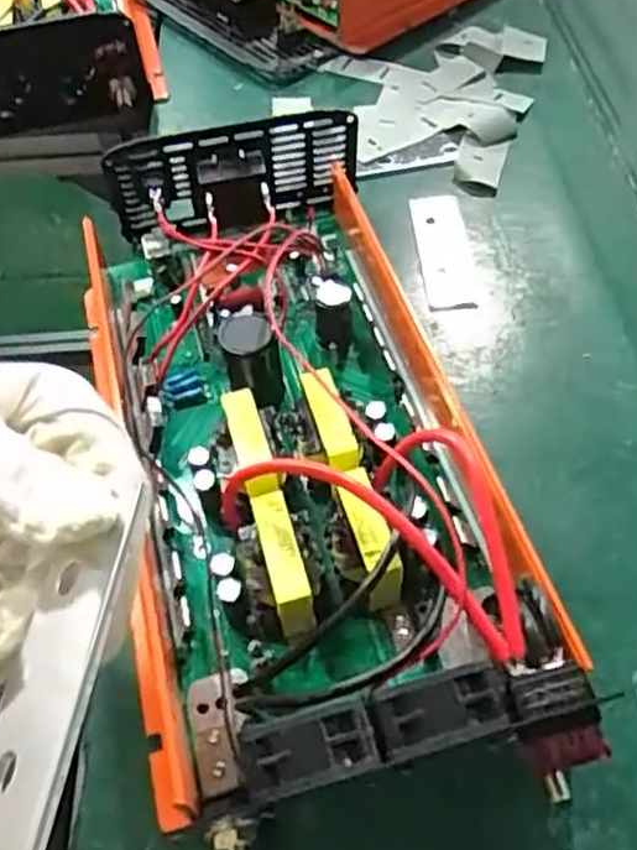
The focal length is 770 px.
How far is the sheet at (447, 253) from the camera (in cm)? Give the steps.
Edges: (434, 196), (454, 310)
True size ≈ 6.3 cm
Size in the image = √((454 - 434)² + (310 - 196)²) = 116 px
Distance from the camera = focal length · true size / size in the image = 770 · 6.3 / 116 = 41.8 cm
